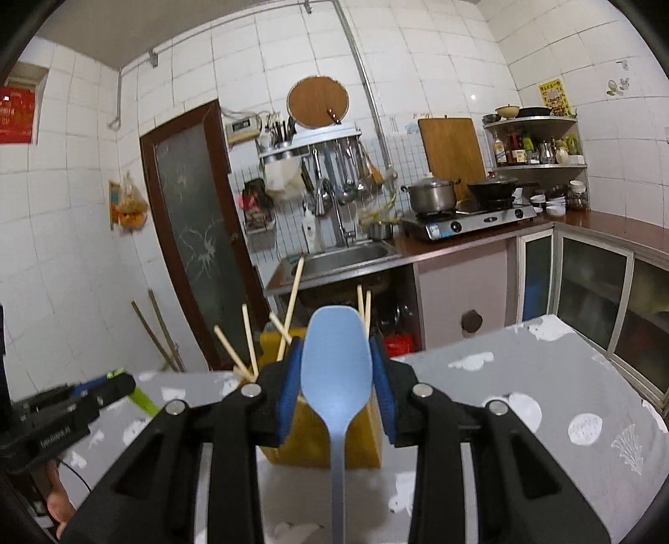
What's the depth of the point at column 216, row 262 in this frame, in metres? 1.55 m
What's the depth of the blue spoon seen at column 335, row 368 in this frame, in metres? 0.10 m
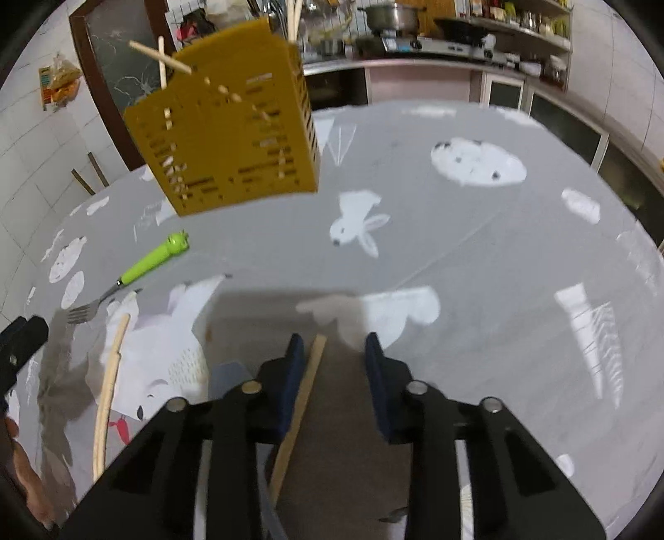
What's the depth of the point at column 444, row 122 in this frame, in metres? 0.27 m
What's the depth of the point at column 311, row 264 in this frame, in metres? 0.16 m
